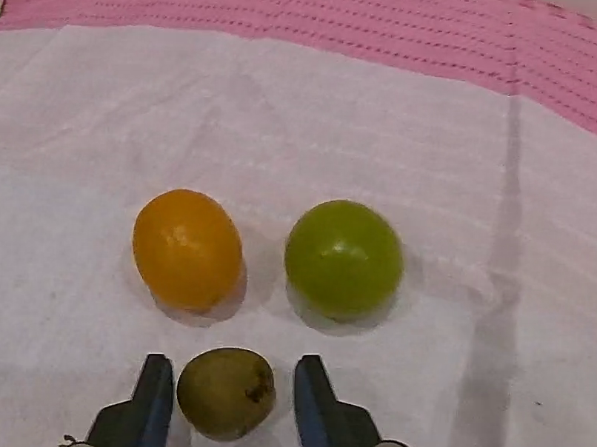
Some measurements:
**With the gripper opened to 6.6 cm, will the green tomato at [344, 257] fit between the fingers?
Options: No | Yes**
Yes

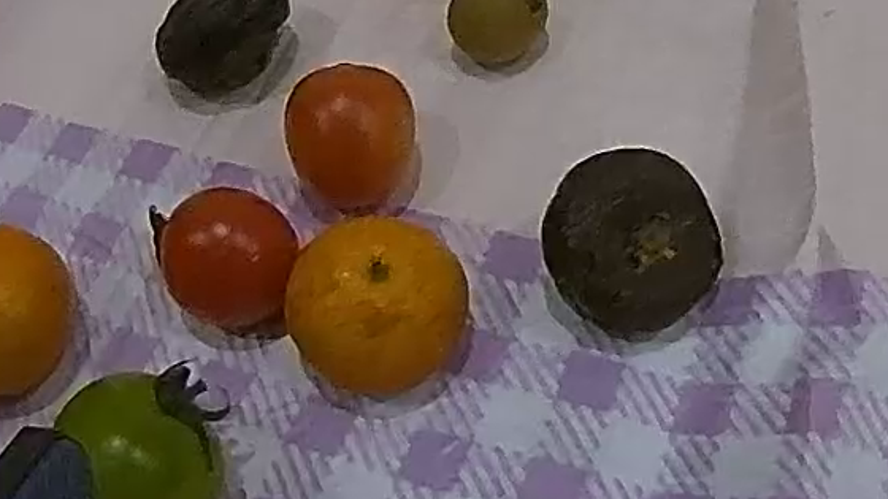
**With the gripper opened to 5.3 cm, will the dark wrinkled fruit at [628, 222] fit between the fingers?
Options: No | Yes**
Yes

